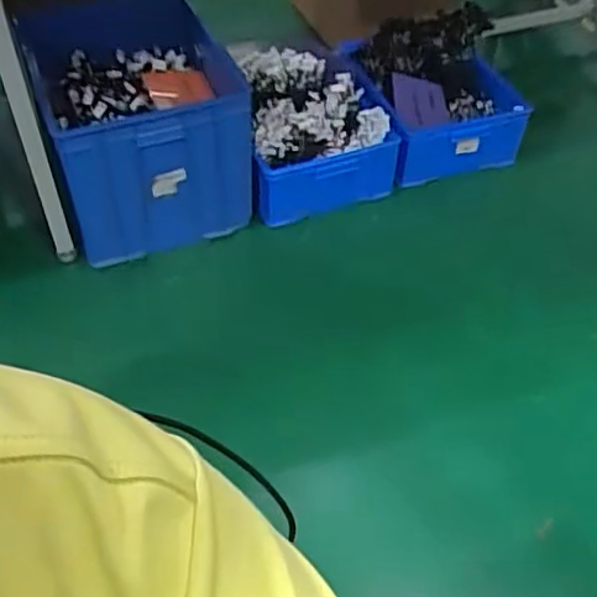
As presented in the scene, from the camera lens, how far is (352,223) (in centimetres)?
180.5

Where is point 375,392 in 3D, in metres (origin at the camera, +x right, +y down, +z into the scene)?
(0.177, 0.217, 1.630)

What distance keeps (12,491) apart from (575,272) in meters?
1.676

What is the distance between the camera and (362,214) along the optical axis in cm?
189.3

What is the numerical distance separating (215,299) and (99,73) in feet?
2.380

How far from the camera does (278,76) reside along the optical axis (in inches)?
75.86

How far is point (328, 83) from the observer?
74.48 inches

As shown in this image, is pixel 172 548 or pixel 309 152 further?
pixel 309 152

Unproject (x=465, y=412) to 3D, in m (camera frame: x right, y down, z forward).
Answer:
(0.370, 0.252, 1.569)

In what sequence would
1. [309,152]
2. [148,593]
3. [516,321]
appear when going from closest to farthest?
[148,593], [516,321], [309,152]

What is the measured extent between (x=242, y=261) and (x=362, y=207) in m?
0.409

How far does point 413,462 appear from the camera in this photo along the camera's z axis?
155.2cm

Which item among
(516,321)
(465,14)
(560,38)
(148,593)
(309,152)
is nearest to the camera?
(148,593)

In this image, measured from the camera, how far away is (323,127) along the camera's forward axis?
183.0 cm

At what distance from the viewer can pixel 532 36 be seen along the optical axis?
8.308ft

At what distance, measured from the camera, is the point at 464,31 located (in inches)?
81.34

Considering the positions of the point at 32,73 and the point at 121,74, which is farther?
the point at 121,74

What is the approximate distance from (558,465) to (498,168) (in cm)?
87.8

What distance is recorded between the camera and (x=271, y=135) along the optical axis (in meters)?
1.826

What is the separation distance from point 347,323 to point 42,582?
1.526m

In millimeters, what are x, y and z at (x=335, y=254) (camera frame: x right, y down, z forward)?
(92, -111, 1772)

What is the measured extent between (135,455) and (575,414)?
1.441m

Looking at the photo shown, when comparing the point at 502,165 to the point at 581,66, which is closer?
the point at 502,165
